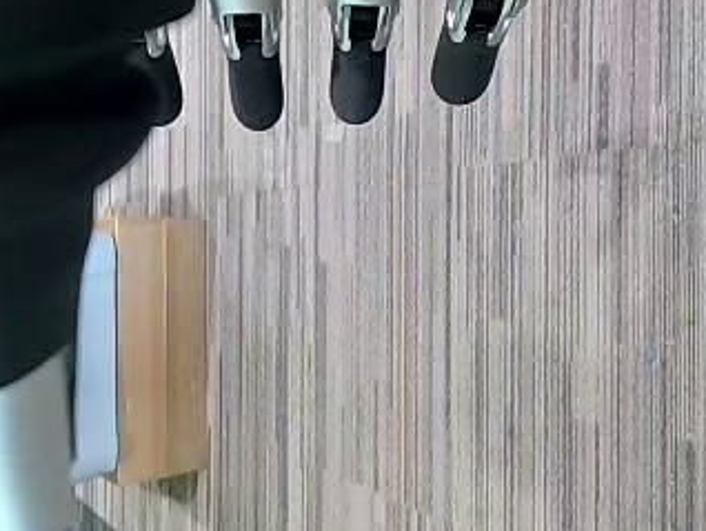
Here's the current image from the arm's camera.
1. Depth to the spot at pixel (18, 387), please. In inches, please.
About 2.6 in.
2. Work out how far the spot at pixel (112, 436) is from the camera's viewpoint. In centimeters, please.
The depth is 109.7 cm.
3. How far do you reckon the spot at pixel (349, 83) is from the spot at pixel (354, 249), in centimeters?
70.9 cm or so.
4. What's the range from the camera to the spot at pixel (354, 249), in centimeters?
I'd say 88.5 cm.
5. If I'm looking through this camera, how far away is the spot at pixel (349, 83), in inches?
Around 7.0 in.
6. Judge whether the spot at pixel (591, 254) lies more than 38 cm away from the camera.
Yes
